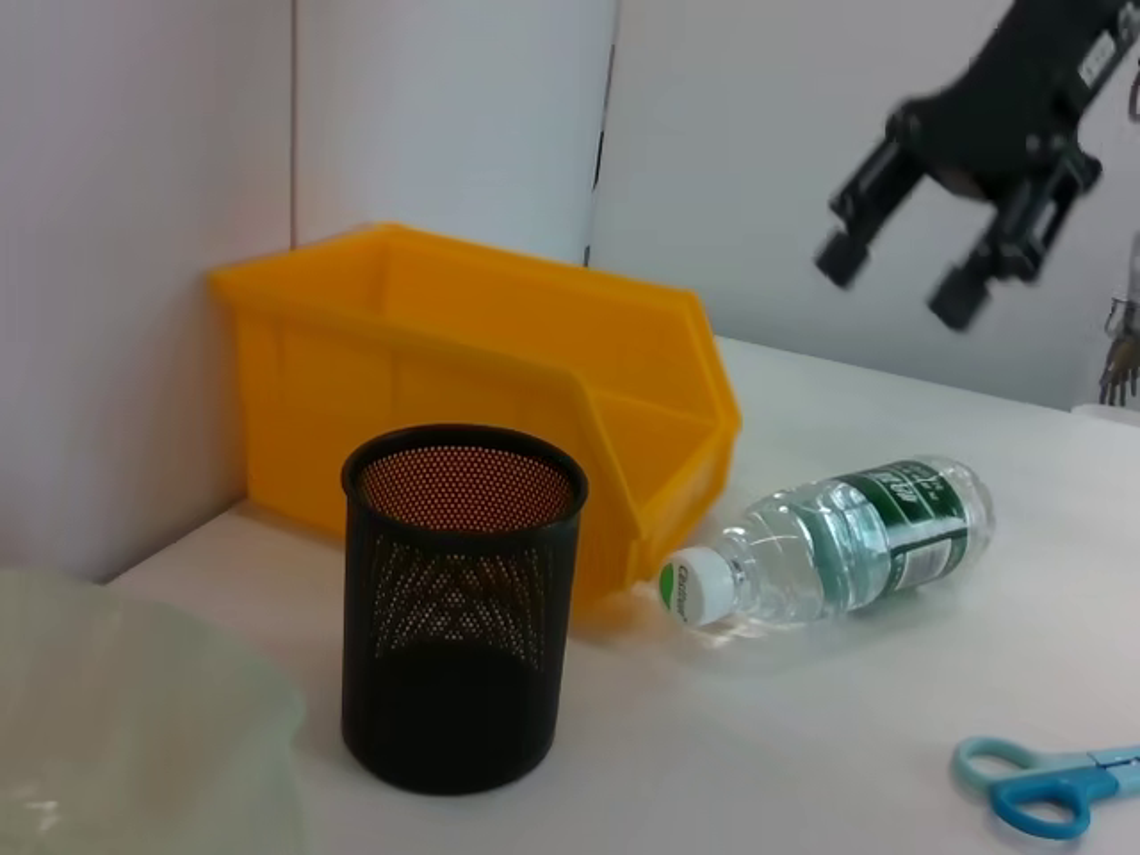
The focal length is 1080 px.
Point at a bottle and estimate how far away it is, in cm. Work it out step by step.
Pixel: (838, 544)
Endpoints: (809, 484), (842, 612)
Span in pixels = sqrt((842 - 809)**2 + (612 - 484)**2) = 132 px
True span ~ 5.7 cm
Distance from the camera = focal length * true span / span in pixels = 1080 * 5.7 / 132 = 46.6 cm
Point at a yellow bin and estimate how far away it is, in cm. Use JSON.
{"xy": [385, 328], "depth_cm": 44.5}
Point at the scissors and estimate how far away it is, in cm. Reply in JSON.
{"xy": [1071, 782], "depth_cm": 39.8}
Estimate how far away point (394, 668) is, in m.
0.359
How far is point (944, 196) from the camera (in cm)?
79.3
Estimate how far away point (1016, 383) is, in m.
0.825
